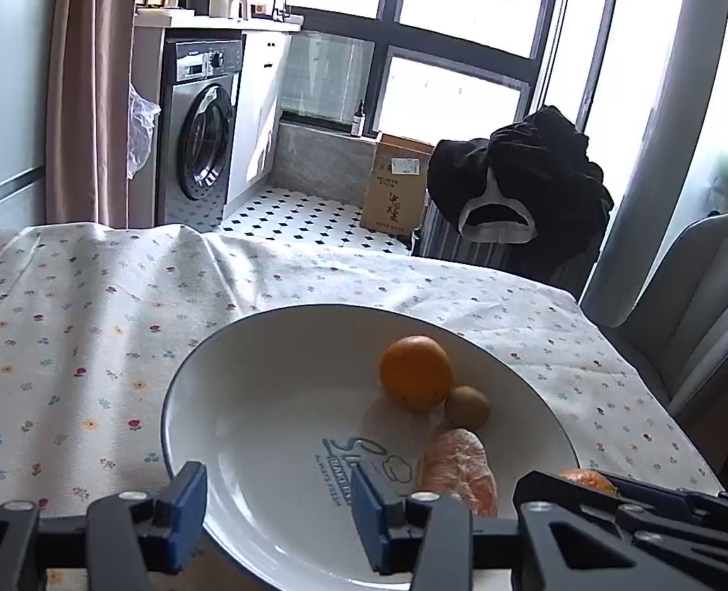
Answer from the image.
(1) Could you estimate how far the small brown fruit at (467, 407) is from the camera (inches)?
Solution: 11.1 inches
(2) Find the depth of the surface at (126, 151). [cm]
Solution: 115.1 centimetres
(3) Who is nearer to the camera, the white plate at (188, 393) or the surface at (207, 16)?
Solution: The white plate at (188, 393)
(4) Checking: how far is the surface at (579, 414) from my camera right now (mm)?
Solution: 345 millimetres
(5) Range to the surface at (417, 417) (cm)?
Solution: 29.2 centimetres
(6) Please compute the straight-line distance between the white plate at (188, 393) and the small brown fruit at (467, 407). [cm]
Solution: 14.9 centimetres
